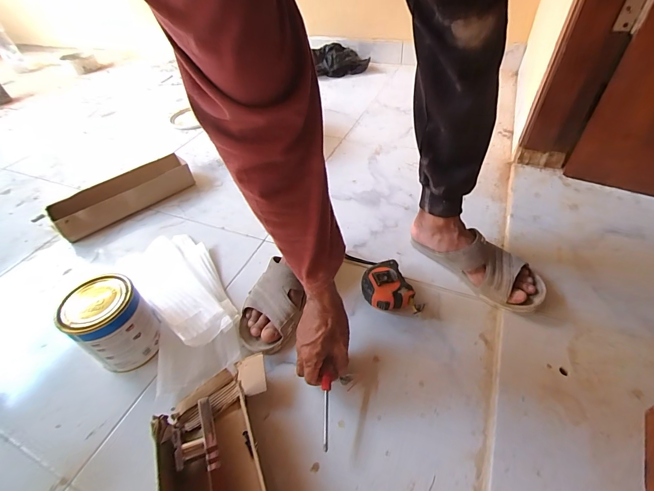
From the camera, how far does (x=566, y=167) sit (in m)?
0.812

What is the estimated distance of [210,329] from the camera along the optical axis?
21.16 inches

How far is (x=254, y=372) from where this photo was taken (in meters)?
0.506

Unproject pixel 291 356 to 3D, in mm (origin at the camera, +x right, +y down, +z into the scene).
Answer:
(-60, 186, 553)

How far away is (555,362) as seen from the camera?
0.501 meters

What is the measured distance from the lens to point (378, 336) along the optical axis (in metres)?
0.572

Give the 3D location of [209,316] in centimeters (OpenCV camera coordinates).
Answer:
(-19.8, 12.0, 55.6)

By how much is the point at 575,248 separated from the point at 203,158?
98.9 cm

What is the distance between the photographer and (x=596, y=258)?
630 millimetres

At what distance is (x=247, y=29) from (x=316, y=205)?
17.3 cm

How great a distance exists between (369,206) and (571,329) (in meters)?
0.486

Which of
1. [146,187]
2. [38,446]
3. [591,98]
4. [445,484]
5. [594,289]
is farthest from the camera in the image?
[146,187]

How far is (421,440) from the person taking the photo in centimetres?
45.0

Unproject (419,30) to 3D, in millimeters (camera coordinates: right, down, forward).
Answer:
(134, -313, 479)

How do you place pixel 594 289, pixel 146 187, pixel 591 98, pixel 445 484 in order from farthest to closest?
pixel 146 187 > pixel 591 98 > pixel 594 289 > pixel 445 484

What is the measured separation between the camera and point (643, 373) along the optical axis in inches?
18.73

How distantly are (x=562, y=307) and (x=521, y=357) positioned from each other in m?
0.134

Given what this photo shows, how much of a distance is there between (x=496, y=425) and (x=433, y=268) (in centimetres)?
29.3

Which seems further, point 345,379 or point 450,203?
point 450,203

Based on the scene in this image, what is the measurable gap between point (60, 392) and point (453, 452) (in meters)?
0.620

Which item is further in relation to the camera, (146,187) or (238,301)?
(146,187)

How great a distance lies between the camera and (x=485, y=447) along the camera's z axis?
1.433 feet

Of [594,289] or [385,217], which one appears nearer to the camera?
[594,289]
